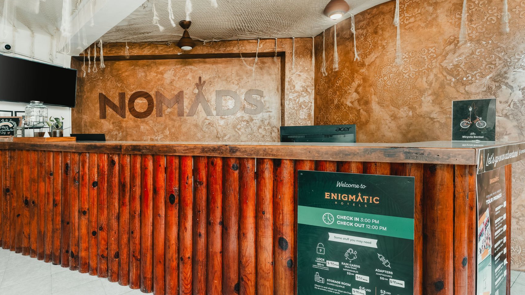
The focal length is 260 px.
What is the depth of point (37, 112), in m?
3.324
